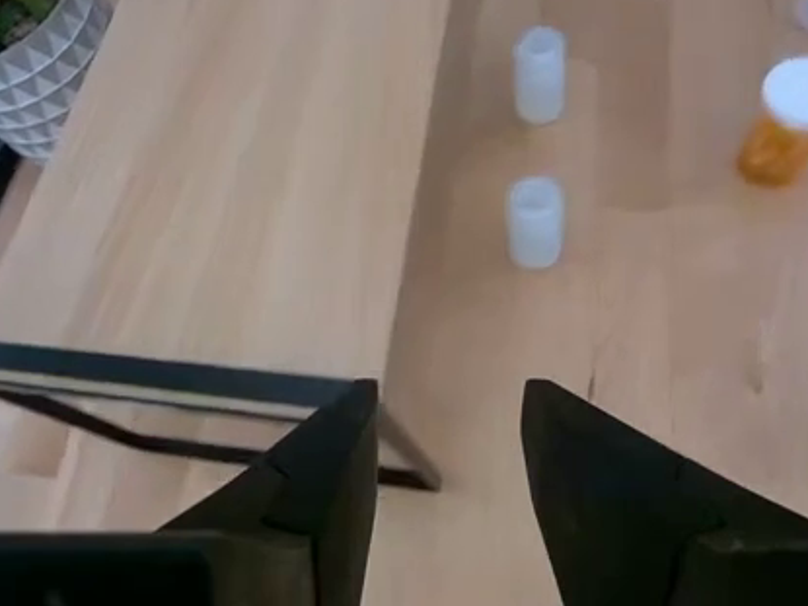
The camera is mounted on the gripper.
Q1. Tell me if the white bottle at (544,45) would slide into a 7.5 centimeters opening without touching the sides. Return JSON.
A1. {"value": true}

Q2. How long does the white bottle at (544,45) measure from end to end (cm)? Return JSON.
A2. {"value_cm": 6.4}

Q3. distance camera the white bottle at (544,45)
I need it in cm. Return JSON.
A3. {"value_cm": 39.6}

